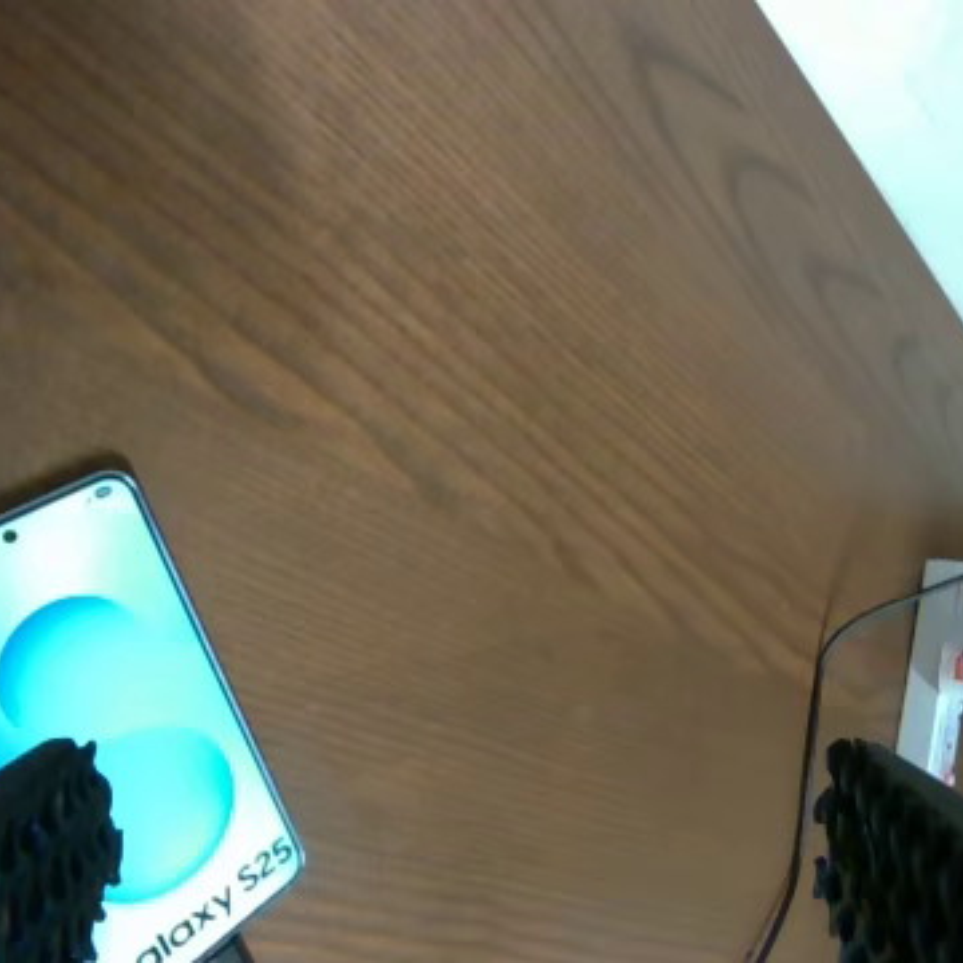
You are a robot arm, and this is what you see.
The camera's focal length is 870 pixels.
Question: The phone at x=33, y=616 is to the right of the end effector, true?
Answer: no

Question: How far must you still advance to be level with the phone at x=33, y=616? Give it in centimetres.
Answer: Approx. 11.6 centimetres.

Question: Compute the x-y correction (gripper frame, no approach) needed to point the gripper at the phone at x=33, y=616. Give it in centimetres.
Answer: 11.7 centimetres to the left / 5.8 centimetres down.

